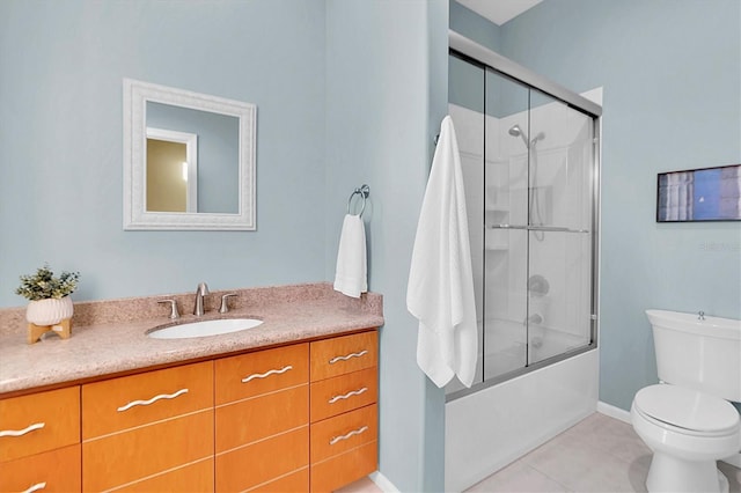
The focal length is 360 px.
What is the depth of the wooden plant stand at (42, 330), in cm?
131.2
